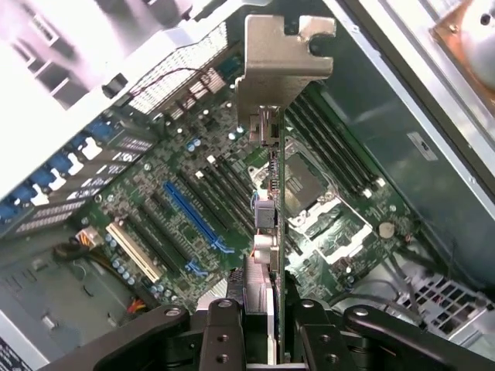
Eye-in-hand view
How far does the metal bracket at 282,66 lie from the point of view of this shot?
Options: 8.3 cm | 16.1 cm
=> 8.3 cm
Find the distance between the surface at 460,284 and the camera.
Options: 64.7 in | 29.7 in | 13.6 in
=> 13.6 in
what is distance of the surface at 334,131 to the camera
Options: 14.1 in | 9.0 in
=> 14.1 in
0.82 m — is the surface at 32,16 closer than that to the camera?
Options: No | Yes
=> Yes
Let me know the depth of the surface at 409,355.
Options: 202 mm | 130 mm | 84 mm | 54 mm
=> 84 mm
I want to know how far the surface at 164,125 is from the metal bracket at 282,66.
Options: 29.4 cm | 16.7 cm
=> 29.4 cm
